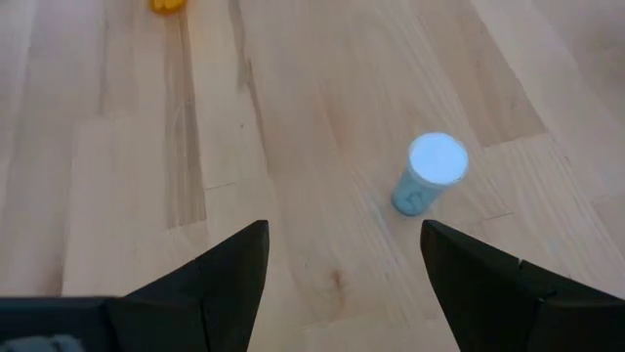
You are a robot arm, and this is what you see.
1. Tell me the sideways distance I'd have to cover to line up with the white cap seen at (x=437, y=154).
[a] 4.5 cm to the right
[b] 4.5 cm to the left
a
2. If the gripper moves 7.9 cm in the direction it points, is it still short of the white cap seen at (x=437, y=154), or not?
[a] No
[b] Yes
a
